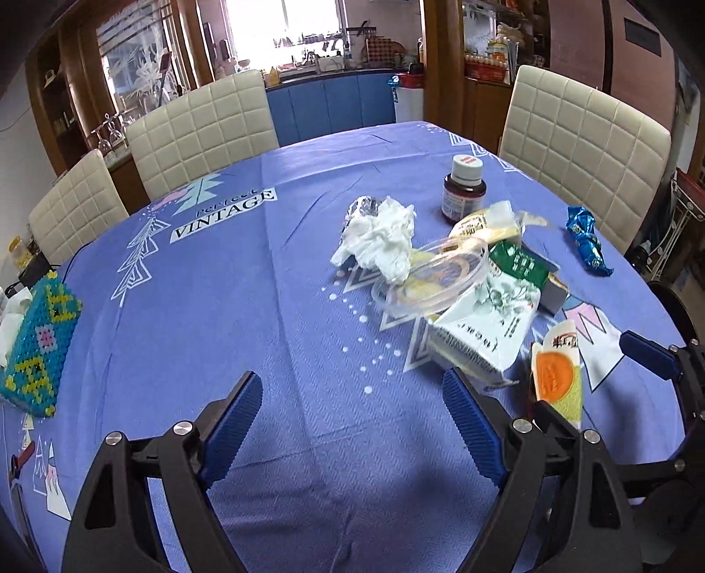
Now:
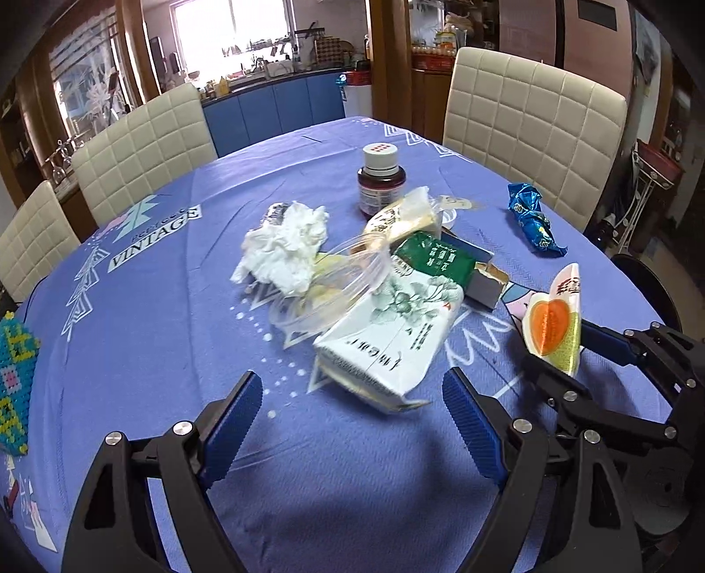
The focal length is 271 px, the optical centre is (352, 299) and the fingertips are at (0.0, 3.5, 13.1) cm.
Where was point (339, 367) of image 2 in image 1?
[450, 346]
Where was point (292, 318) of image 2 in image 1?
[389, 304]
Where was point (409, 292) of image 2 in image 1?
[500, 290]
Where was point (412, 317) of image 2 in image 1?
[503, 311]
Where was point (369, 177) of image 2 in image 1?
[456, 185]
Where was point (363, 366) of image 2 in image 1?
[473, 346]
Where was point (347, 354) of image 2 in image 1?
[460, 335]
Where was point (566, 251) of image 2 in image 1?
[612, 272]
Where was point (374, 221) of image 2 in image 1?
[461, 225]
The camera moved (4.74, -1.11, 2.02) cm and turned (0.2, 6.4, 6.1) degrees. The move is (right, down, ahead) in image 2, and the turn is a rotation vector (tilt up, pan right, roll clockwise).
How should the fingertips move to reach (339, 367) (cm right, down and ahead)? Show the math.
Same point in image 1: (450, 346)
Lens distortion: too large to triangulate
Depth by eye ≈ 12.8 cm
Right of the camera = (x − centre x) × depth / focal length = (339 − 352) × 12.8 / 271 = -0.6 cm
Down from the camera = (y − centre y) × depth / focal length = (367 − 299) × 12.8 / 271 = 3.2 cm
Offset = (right, down, depth) − fingertips = (-0.6, 3.2, 12.8) − (0.0, 3.5, 13.1) = (-0.6, -0.3, -0.3) cm
Is that point where the fingertips would close? yes
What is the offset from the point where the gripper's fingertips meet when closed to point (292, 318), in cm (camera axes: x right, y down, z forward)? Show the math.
Same point in image 1: (389, 304)
Lens distortion: small
With the camera's turn undone = (389, 304) rotated by (-0.2, -6.4, -6.1) degrees = (359, 303)
Shift in x = 359 − 292 = 67 px
Pixels from centre = 359 − 352 = 7 px
Depth = (focal length × move right − pixels from centre × move ahead) / shift = (271 × 4.74 − 7 × 2.02) / 67 = (1284.54 − 14.14) / 67 = 1270.4 / 67 = 19.0 cm
Right of the camera = (x − centre x) × depth / focal length = (292 − 352) × 19.0 / 271 = -4.2 cm
Down from the camera = (y − centre y) × depth / focal length = (318 − 299) × 19.0 / 271 = 1.3 cm
Offset = (right, down, depth) − fingertips = (-4.2, 1.3, 19.0) − (0.0, 3.5, 13.1) = (-4.2, -2.2, 5.9) cm
Is that point where the fingertips would close? no
